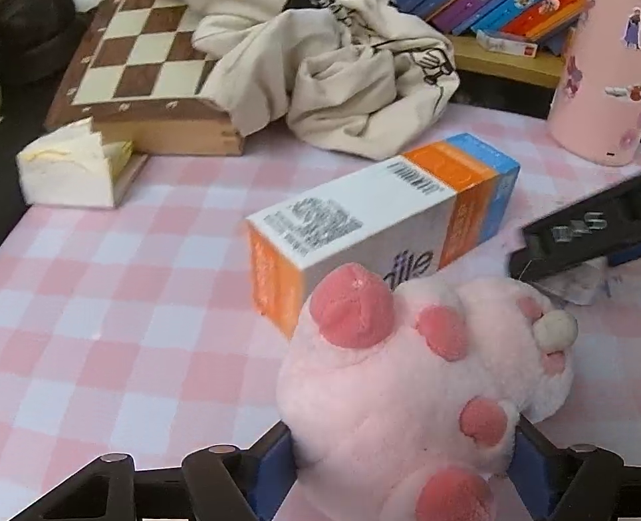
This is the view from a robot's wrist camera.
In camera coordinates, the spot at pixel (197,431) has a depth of 19.0 cm.
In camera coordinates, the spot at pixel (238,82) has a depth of 27.4 cm.
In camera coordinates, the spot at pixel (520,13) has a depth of 44.0 cm.
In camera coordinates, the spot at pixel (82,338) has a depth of 22.4 cm.
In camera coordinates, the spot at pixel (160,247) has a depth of 27.3 cm.
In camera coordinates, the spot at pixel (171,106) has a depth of 30.7 cm.
